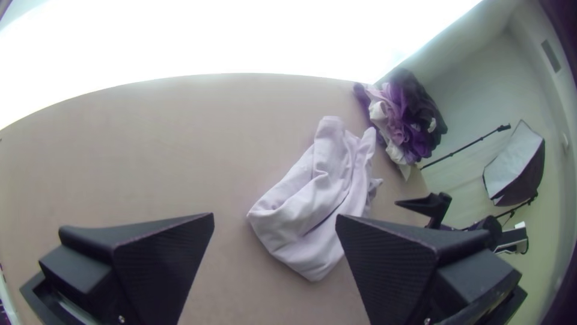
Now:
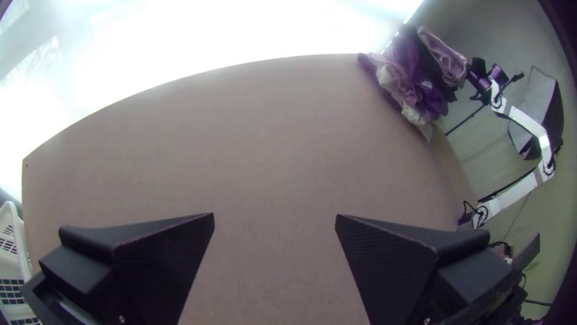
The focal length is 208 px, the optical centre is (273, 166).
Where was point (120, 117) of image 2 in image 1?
[104, 108]
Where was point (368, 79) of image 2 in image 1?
[360, 110]
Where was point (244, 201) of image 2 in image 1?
[223, 224]
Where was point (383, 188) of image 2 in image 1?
hidden
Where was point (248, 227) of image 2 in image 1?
[225, 251]
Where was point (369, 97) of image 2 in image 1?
[357, 129]
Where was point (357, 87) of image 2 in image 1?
[348, 117]
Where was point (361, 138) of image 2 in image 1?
hidden
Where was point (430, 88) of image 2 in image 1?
[418, 131]
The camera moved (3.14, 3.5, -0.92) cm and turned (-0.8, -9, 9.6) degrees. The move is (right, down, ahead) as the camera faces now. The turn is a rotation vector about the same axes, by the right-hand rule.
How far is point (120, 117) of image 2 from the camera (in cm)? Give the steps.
In image 1: (104, 108)
Lens distortion: too large to triangulate
Estimated depth ≈ 29.1 cm
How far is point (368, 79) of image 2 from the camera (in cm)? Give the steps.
In image 1: (360, 110)
Lens distortion: too large to triangulate
Estimated depth ≈ 54.7 cm
